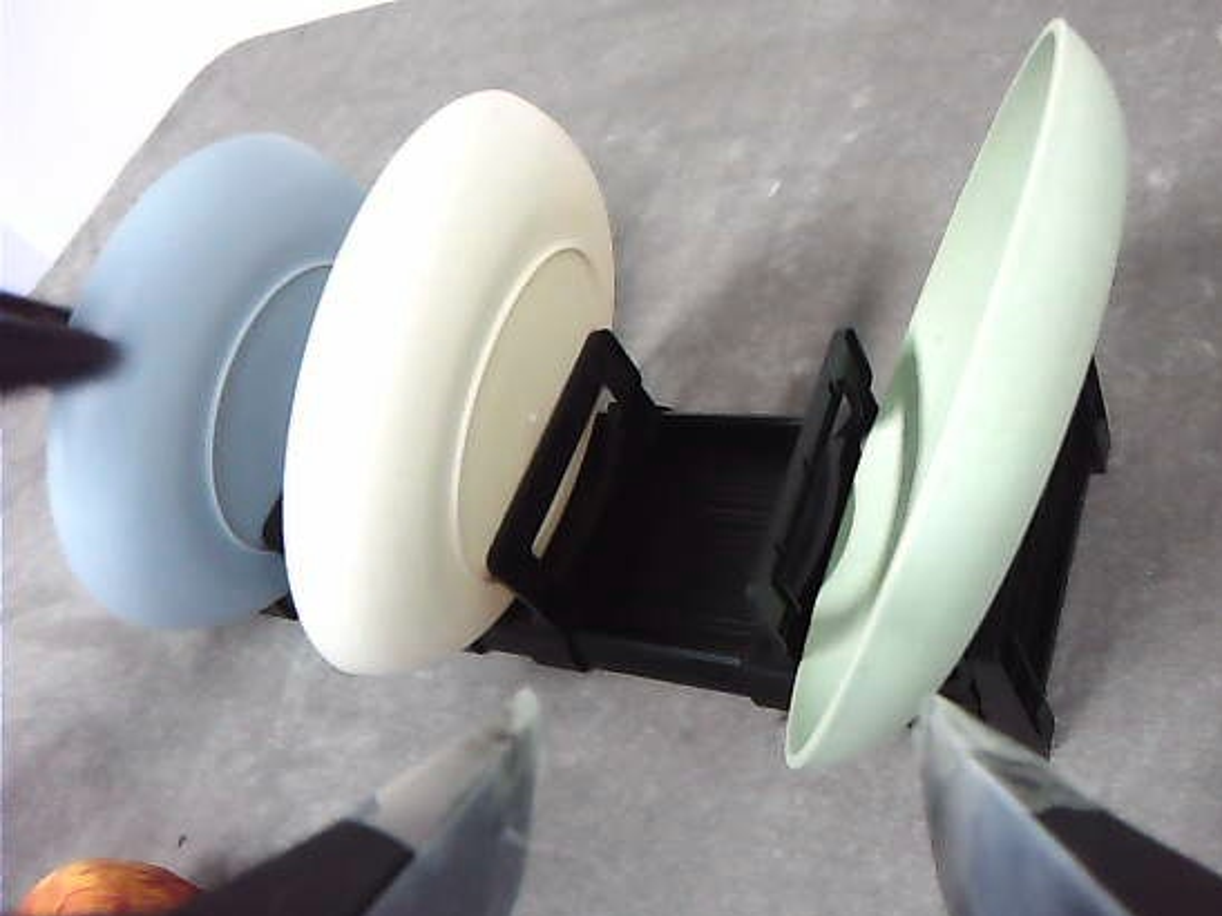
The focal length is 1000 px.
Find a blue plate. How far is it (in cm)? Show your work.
Position in the image: (206, 280)
Opposite edges: (145, 624), (238, 137)
Span in the image = sqrt((238 - 145)^2 + (624 - 137)^2) = 496 px
Real span: about 17.7 cm
Distance = focal length * real span / span in the image = 1000 * 17.7 / 496 = 35.7 cm
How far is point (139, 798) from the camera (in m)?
0.457
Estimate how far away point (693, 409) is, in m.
0.445
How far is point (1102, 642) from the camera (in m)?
0.319
